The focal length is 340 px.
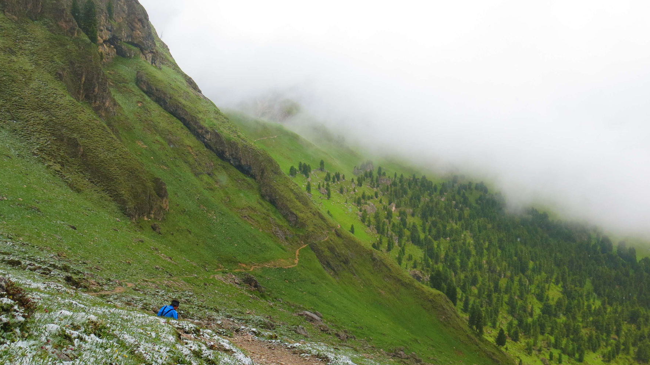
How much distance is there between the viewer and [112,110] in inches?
2878

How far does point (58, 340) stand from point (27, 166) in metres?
50.2

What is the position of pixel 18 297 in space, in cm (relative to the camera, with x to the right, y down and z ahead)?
(-944, 355, 1011)

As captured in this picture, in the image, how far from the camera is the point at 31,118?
172ft

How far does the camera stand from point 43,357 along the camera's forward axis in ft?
28.4

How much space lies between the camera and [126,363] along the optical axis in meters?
11.1

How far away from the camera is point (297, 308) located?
202 ft

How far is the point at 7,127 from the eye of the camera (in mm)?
49128

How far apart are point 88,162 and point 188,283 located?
28016 millimetres

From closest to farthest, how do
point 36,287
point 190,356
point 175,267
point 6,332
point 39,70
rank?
point 6,332 → point 190,356 → point 36,287 → point 175,267 → point 39,70

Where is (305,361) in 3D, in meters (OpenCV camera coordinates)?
(-1.84, 15.87, 29.55)

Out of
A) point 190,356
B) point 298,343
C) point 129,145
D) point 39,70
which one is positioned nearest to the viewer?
point 190,356

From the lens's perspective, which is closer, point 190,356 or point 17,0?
point 190,356

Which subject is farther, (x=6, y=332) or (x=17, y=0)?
(x=17, y=0)

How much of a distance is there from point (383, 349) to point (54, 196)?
61199mm

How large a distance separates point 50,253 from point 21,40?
5284 cm

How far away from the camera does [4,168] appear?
42595 mm

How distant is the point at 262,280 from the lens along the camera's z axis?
65234 mm

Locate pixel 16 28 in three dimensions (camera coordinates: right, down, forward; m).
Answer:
(-58.55, -29.09, 62.82)

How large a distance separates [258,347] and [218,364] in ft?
48.1

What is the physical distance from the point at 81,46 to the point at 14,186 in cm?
4429

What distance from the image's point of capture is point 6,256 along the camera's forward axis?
2755cm

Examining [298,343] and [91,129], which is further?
[91,129]
